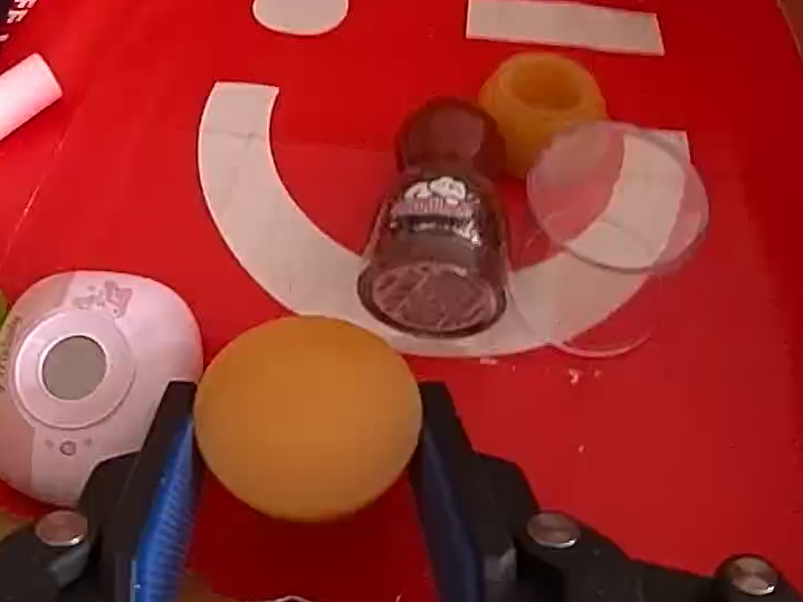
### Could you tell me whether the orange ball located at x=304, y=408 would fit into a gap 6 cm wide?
yes

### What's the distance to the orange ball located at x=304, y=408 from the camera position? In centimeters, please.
10.7 cm

